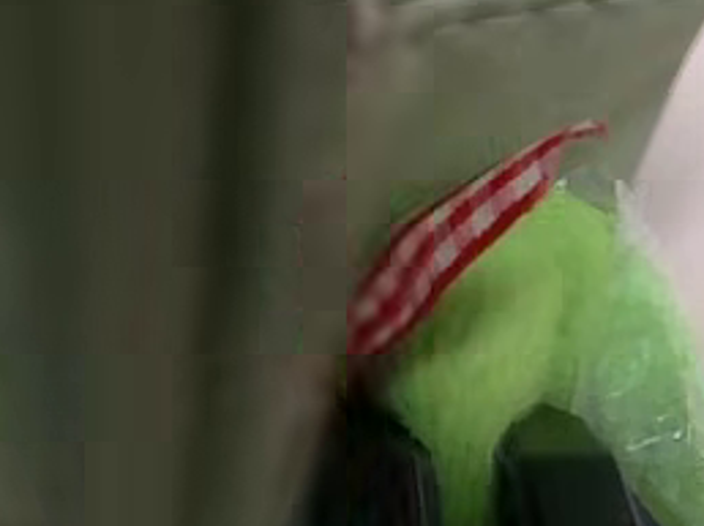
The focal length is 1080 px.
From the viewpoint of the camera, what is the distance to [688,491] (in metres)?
0.092

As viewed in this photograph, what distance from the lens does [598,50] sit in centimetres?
9.2

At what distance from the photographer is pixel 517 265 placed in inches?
3.45

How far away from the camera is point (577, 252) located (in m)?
0.091

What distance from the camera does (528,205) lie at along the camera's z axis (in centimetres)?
9.0

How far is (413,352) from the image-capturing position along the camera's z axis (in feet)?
0.274

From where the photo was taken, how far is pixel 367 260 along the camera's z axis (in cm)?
8.4

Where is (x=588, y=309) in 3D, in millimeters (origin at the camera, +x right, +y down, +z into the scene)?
(19, 4, 90)

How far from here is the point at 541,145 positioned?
0.309 feet

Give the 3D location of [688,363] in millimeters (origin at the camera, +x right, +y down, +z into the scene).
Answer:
(30, 9, 96)

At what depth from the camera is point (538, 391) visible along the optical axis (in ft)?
0.280
